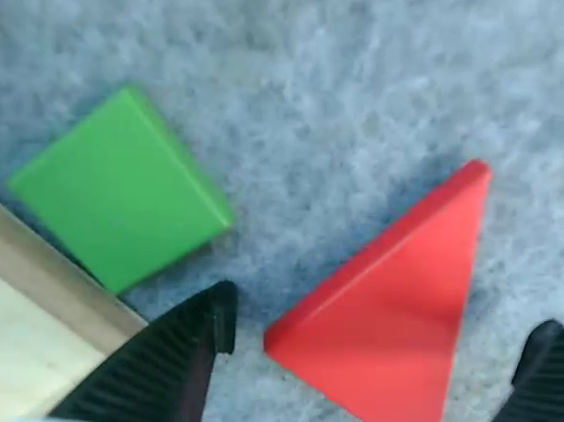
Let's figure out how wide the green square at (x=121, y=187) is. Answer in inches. Approximately 1.4 inches
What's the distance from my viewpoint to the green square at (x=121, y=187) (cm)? Approximately 9.2 centimetres
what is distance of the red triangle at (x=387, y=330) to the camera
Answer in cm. Approximately 10.7 centimetres
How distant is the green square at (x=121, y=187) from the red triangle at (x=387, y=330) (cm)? Approximately 7.0 centimetres
